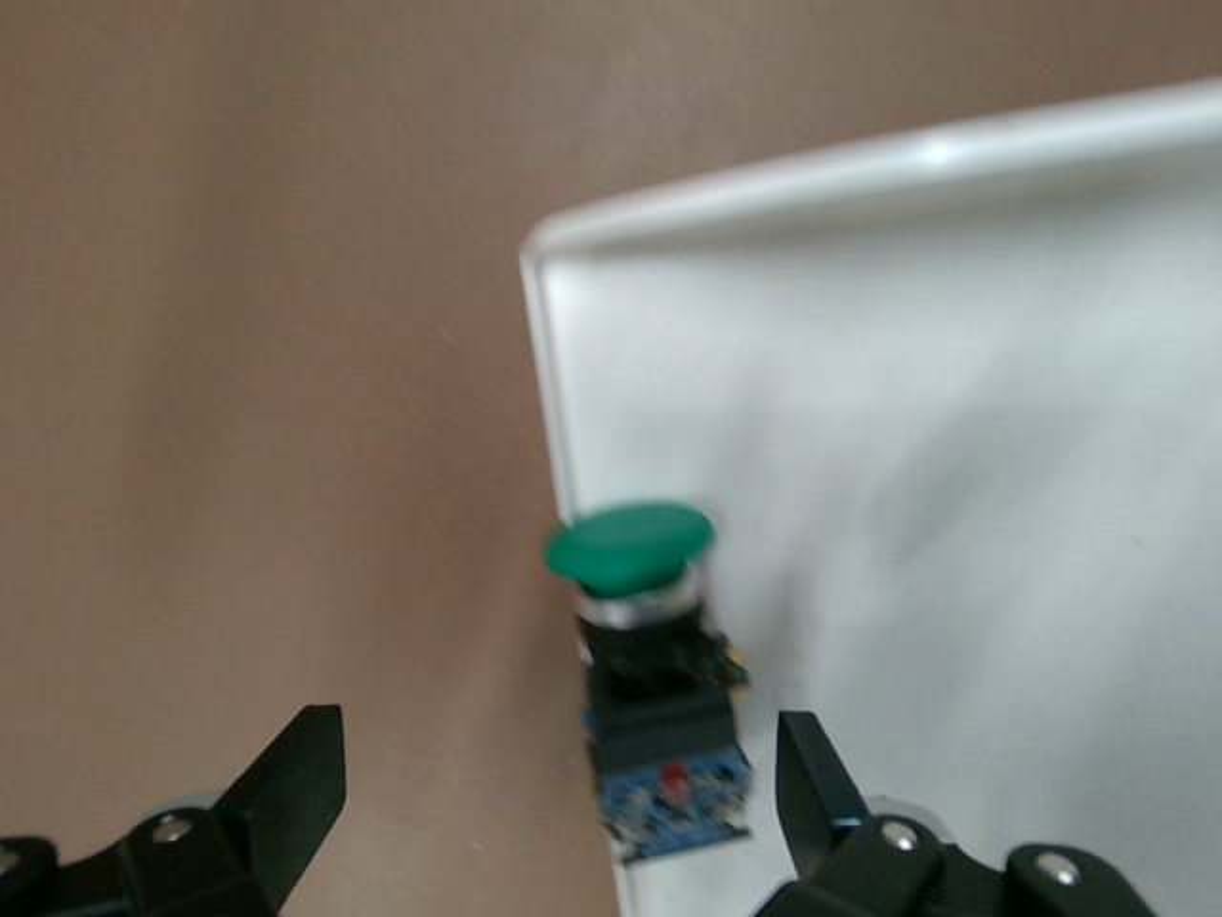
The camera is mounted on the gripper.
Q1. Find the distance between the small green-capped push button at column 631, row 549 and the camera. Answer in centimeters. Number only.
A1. 19.8

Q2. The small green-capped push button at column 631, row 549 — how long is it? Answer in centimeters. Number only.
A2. 4.6

